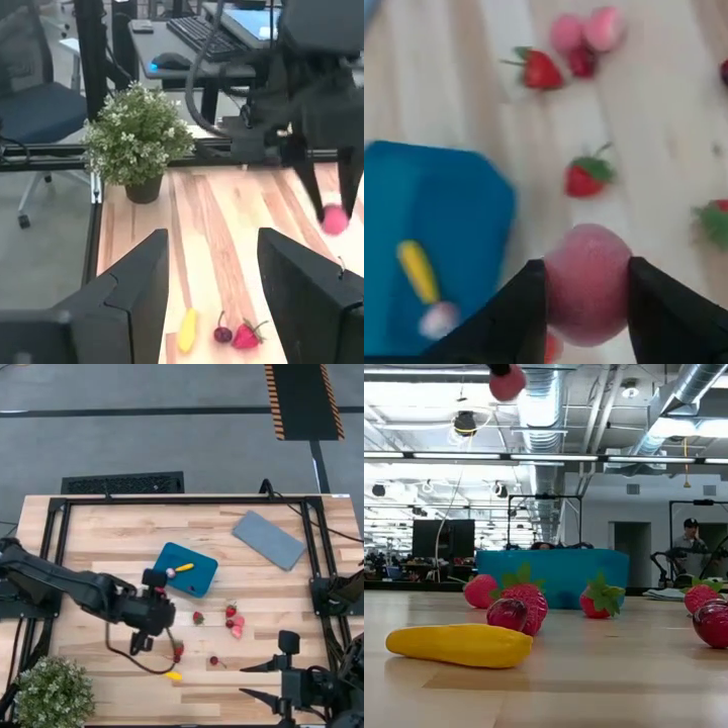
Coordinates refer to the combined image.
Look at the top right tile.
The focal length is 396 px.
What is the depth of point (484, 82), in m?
0.38
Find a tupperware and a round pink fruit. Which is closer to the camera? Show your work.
Tupperware: pixel (459, 217), depth ≈ 36.0 cm
Round pink fruit: pixel (588, 284), depth ≈ 9.8 cm
Comparison: 9.8 < 36.0
Answer: round pink fruit
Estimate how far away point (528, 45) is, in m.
0.36
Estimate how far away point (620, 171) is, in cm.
32.1
